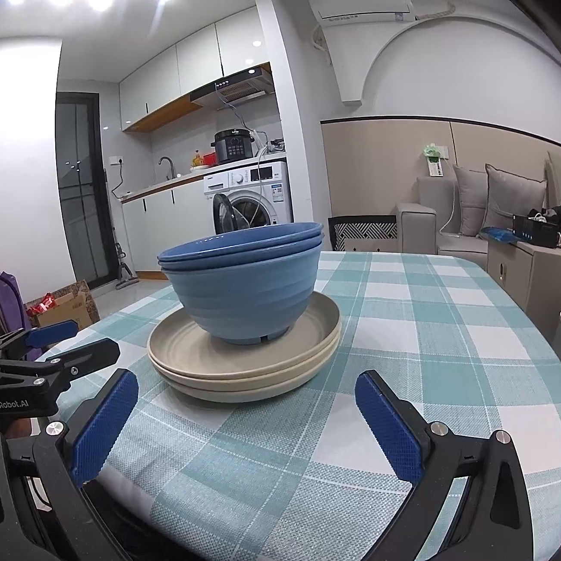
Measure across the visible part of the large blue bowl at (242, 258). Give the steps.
Physical size ≈ 13.6 cm
Edges: (162, 269), (322, 241)
Apparent size = √((322 - 162)² + (269 - 241)²) = 162 px
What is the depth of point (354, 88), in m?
1.36
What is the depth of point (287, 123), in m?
1.31
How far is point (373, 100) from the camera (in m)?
1.39
